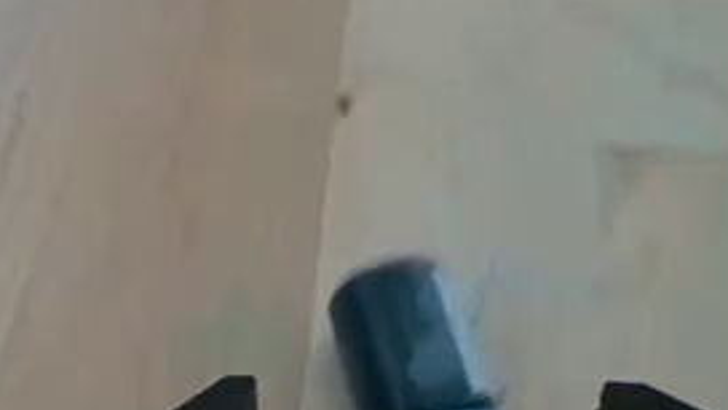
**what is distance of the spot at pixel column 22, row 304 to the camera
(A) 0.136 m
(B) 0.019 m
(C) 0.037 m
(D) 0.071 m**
A

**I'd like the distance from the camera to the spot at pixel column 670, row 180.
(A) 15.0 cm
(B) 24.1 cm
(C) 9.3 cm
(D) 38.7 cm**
A

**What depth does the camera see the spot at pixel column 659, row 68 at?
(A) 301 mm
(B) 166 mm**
B

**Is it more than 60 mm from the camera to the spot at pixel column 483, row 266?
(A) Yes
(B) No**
A

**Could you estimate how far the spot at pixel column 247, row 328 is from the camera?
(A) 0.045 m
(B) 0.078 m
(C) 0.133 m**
C

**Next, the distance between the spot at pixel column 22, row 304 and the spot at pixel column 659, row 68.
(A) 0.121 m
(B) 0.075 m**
A

